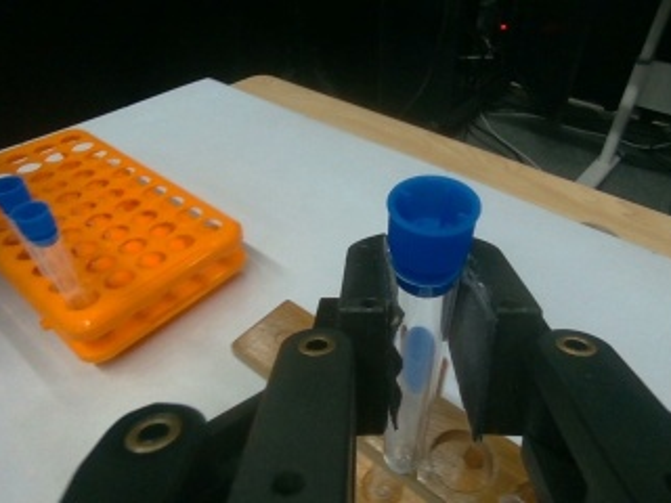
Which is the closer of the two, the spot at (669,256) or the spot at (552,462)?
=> the spot at (552,462)
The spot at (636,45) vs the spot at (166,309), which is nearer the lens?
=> the spot at (166,309)
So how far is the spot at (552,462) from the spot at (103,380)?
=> roughly 29.1 centimeters
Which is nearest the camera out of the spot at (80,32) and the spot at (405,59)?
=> the spot at (80,32)
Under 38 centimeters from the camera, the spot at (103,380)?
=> yes
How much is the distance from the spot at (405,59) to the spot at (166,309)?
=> roughly 141.0 centimeters
